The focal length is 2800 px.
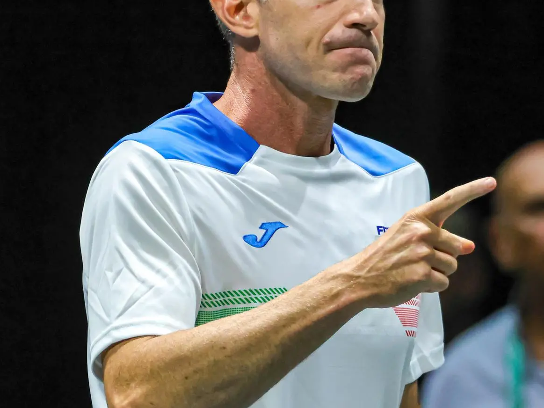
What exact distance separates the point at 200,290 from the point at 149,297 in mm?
206

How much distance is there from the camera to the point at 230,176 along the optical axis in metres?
4.98

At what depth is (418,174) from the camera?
574 cm

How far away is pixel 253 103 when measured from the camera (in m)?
5.25

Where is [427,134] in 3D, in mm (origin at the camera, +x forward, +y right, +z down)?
(10161, 563, -252)

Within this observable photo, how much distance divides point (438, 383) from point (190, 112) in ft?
12.6

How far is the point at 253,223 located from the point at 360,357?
1.07ft

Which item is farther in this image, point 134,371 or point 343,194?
point 343,194

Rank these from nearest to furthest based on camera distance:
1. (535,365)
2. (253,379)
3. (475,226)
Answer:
(253,379), (535,365), (475,226)

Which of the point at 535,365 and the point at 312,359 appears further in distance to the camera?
the point at 535,365

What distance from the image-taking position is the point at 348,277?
4.48m

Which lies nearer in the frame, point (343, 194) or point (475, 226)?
point (343, 194)

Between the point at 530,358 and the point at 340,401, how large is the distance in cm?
385

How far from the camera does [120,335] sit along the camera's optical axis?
4.49 m

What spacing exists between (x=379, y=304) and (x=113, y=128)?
5.45 m

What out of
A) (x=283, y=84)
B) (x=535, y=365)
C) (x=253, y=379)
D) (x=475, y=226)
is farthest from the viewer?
(x=475, y=226)

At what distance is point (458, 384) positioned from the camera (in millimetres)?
8852

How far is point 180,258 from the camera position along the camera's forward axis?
4670 millimetres

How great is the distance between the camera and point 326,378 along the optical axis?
16.3ft

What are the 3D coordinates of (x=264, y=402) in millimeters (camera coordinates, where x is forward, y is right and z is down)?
(4884, -12, 346)

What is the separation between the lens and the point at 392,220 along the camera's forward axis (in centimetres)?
545

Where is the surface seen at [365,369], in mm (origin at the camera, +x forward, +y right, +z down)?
(5059, 169, 299)

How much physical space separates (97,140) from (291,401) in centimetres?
503
